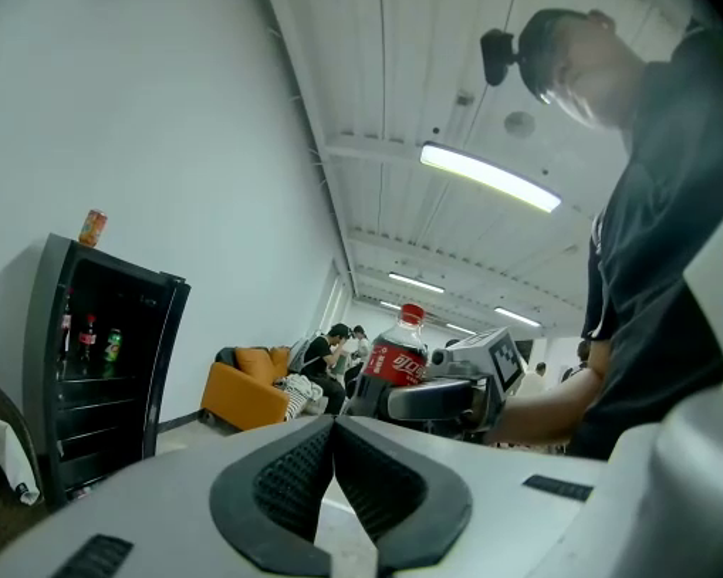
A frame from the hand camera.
Q: The spot at [323, 175] closer than the spot at [391, 306]? Return a boolean.
A: True
Q: Between the spot at [323, 175] and the spot at [310, 480], how far is it? Tell me briefly.
A: Estimated: 2.87 m.
Q: Is the camera closer to the spot at [367, 154] than to the spot at [479, 355]? Return a boolean.
A: False
